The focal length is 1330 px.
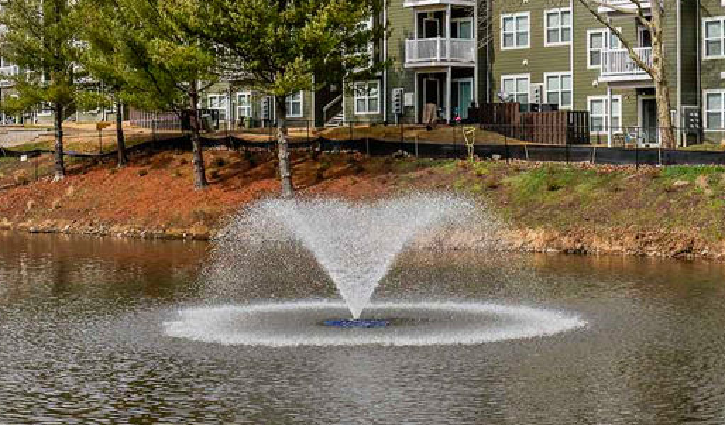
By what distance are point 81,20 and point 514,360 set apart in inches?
1473

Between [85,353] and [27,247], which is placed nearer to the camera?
[85,353]

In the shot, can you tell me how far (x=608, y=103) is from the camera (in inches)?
2458

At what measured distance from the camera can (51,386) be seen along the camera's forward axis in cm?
1765

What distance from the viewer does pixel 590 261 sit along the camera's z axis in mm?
36769

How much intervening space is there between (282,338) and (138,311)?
4882 mm

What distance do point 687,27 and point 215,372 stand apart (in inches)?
1790

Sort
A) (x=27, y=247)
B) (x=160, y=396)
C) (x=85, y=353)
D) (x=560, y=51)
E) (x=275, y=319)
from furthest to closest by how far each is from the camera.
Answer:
1. (x=560, y=51)
2. (x=27, y=247)
3. (x=275, y=319)
4. (x=85, y=353)
5. (x=160, y=396)

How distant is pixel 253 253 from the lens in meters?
39.6

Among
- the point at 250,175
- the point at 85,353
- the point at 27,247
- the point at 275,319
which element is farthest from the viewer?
the point at 250,175

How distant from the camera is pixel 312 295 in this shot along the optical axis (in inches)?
1122

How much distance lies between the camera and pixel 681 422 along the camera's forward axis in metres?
16.1

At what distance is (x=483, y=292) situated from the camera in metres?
29.1

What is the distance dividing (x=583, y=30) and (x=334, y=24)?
19278 mm

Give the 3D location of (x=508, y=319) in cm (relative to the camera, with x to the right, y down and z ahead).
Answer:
(254, 188, 2458)

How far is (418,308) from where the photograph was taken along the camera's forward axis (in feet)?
85.8

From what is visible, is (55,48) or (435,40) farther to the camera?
(435,40)

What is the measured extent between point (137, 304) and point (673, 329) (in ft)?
33.7

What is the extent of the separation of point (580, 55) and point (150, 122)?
2540 cm

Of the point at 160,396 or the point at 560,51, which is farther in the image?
the point at 560,51

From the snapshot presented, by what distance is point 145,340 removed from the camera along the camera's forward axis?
21818mm

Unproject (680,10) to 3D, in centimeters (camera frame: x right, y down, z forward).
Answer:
(1357, -879, 5958)

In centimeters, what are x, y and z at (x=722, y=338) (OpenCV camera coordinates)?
(572, 198, 2282)
